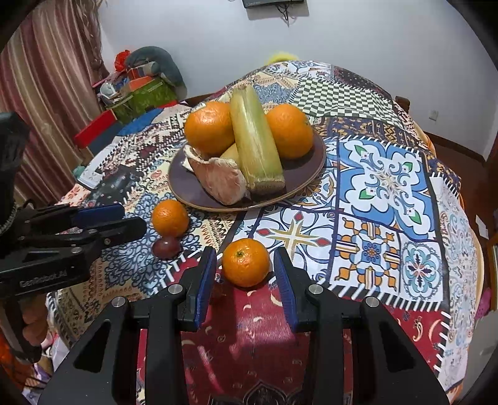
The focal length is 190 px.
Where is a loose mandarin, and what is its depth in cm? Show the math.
Position in the image: (245, 262)
Edges: (245, 238), (245, 288)
Apparent size = 288 - 238 = 50 px
Real size ≈ 3.4 cm
Distance from the camera = focal length · real size / apparent size = 190 · 3.4 / 50 = 12.9 cm
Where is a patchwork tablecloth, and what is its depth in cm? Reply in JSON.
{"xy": [388, 199], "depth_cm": 15.6}
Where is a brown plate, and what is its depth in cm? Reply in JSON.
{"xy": [307, 179], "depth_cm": 17.0}
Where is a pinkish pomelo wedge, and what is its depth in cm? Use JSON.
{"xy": [219, 179], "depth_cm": 15.5}
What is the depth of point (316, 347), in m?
0.047
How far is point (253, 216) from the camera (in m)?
0.172
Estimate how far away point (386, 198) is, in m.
0.156
